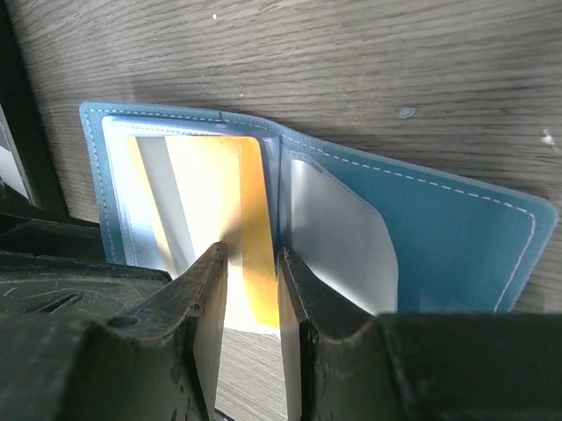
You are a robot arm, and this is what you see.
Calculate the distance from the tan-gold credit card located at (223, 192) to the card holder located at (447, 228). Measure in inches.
About 3 inches, straight-line.

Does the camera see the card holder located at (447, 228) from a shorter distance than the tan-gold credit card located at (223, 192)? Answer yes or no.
Yes.

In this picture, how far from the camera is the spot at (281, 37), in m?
0.11 meters.

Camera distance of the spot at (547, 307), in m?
It's about 0.10 meters away.

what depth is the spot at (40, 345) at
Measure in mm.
Approximately 32 millimeters.

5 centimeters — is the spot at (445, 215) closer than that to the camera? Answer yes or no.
No.

